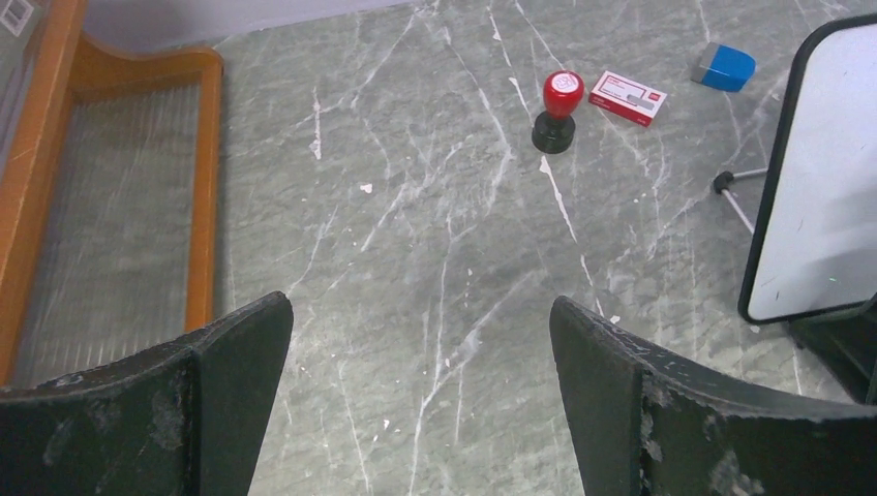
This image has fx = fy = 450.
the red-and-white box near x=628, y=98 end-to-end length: 3 in
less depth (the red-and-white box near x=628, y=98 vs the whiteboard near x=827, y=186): the whiteboard
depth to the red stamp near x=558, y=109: 16 in
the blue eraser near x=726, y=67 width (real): 2 in
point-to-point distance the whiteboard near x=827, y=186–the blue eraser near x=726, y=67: 9 in
